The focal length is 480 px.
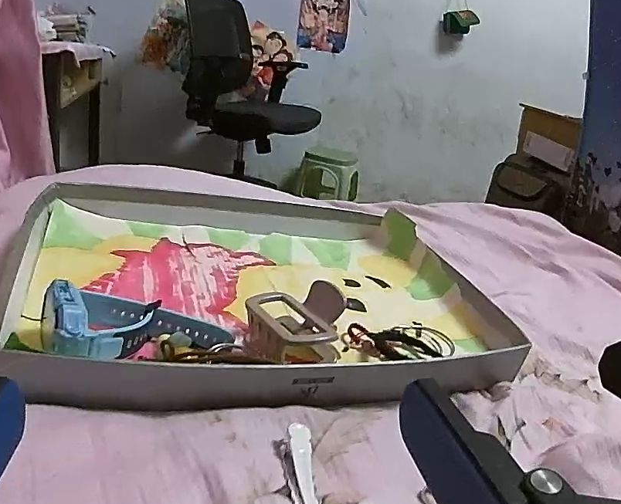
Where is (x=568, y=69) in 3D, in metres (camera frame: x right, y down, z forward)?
(1.786, -1.180, 2.685)

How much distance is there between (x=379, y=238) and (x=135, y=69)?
188.5 cm

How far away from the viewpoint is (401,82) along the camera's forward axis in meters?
2.398

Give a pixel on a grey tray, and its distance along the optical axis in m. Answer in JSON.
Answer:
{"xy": [190, 392], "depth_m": 0.221}

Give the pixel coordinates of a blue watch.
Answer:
(86, 326)

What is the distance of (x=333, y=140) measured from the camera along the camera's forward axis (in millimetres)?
2409

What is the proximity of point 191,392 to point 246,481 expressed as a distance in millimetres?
58

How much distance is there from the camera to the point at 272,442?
0.695 ft

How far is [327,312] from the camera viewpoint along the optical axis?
0.290 meters

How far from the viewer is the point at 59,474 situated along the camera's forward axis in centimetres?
15.8

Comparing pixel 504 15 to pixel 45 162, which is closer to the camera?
pixel 45 162

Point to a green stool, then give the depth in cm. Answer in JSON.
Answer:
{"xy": [329, 168], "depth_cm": 217.5}

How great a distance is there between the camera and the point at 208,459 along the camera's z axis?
0.190 m

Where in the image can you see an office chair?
[236,91]

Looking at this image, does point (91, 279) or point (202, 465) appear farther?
point (91, 279)

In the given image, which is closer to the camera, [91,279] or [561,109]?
[91,279]

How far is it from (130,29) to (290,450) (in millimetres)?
2164

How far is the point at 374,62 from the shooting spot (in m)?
2.312

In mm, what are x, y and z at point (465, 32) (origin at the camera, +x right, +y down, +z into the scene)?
(907, -1184, 2343)

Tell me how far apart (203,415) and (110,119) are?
2.115 metres

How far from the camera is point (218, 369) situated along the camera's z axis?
22.2 centimetres

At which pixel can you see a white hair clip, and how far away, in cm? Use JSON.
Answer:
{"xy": [302, 469], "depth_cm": 19.7}
